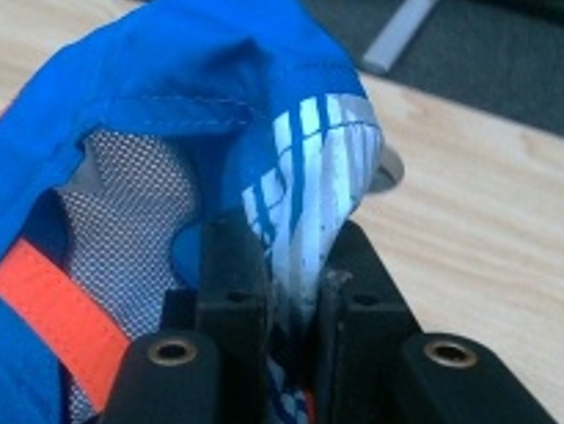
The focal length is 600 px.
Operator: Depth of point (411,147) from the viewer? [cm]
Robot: 38.7
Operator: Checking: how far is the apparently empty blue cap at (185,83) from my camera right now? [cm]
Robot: 9.8
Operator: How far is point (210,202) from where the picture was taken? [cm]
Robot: 10.8
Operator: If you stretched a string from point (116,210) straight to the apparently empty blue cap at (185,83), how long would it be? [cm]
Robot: 2.8
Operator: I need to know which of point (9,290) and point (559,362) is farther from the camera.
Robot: point (559,362)
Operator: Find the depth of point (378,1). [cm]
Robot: 169.0
